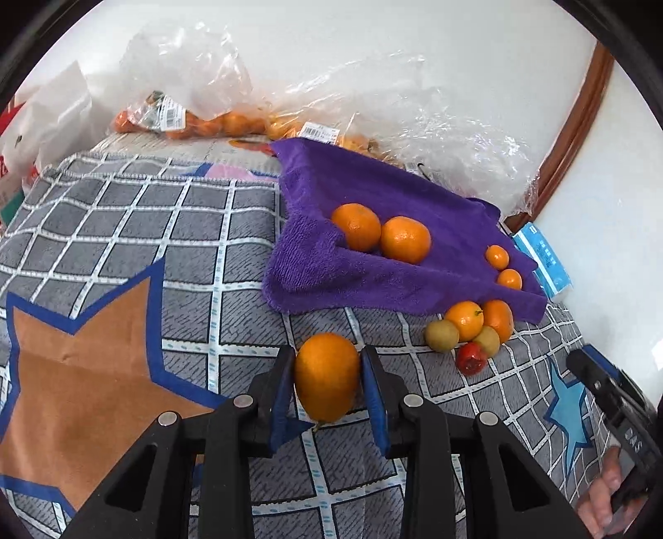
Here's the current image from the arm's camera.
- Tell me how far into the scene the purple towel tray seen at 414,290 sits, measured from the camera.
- Approx. 6.6 inches.
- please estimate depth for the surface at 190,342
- Approx. 4.3 inches.
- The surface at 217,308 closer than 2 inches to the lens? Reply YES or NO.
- NO.
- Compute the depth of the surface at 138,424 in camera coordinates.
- Approx. 2.9 inches.
